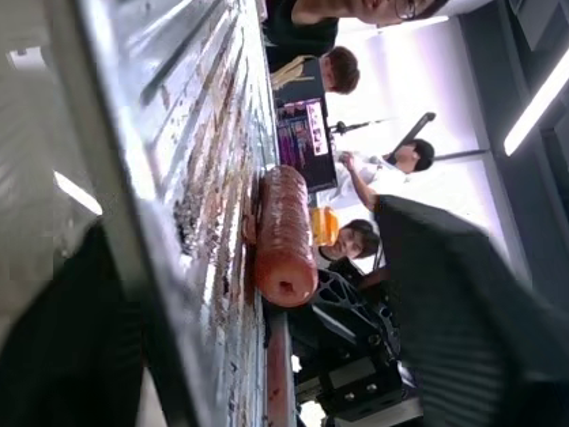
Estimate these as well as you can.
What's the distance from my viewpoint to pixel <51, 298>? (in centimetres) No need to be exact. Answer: 7
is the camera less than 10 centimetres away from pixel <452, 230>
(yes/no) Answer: yes
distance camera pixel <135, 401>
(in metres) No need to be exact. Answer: 0.07
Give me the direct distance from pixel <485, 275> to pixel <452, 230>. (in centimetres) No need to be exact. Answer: 1
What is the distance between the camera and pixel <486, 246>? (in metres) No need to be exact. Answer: 0.08
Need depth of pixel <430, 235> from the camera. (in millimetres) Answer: 84
